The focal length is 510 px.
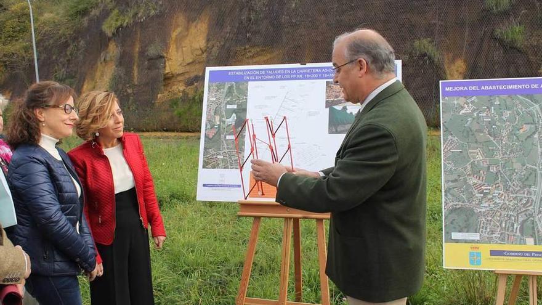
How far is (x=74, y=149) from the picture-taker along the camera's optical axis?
288 cm

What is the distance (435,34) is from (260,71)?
895 cm

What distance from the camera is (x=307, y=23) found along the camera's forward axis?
1298 cm

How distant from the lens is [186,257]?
4.66m

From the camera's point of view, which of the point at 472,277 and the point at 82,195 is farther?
the point at 472,277

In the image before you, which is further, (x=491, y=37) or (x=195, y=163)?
(x=491, y=37)

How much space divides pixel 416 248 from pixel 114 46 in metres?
16.6

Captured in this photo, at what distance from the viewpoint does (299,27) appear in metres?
13.1

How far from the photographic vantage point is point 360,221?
2.09 metres

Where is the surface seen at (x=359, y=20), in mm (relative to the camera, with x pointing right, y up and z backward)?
(2156, 3207, -12320)

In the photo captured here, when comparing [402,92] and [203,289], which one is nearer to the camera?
[402,92]

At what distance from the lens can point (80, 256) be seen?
8.04 feet

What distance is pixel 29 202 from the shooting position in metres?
2.33

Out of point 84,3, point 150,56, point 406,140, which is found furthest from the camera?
point 84,3

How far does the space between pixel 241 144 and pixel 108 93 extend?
3.57 feet

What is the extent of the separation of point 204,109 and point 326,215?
125 cm

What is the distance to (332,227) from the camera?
2.25 m

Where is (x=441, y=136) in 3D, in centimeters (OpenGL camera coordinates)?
(109, 10, -326)

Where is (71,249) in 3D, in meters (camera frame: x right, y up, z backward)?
(-0.94, -0.46, -2.40)

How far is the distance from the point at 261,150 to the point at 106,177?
115 centimetres

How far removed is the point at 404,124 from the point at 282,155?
1583mm

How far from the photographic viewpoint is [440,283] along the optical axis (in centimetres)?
399

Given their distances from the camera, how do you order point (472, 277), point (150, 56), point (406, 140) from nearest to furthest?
point (406, 140), point (472, 277), point (150, 56)
